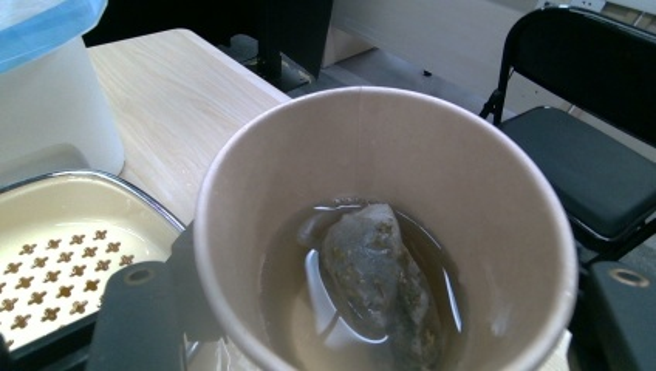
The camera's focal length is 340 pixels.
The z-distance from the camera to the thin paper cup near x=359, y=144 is one hundred seventeen millimetres.
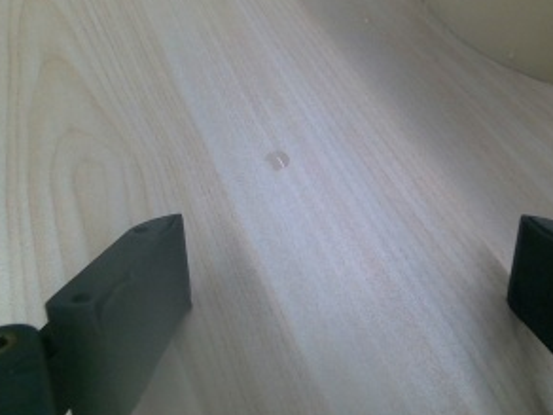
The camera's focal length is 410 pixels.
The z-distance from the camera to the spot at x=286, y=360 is ninety-six millimetres.
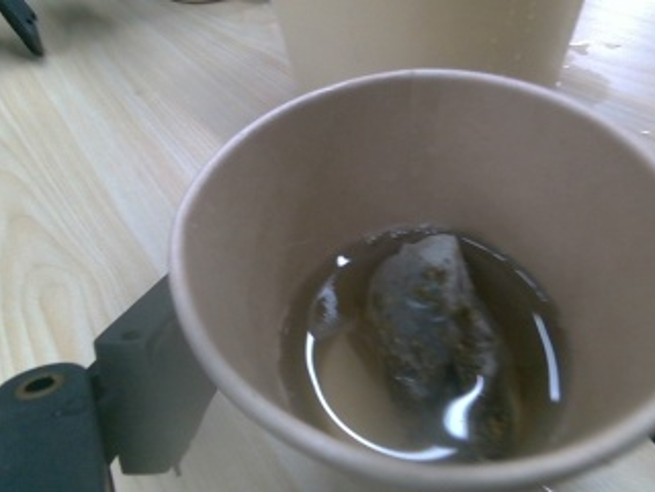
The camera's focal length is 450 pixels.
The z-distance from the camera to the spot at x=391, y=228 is ninety-three millimetres.
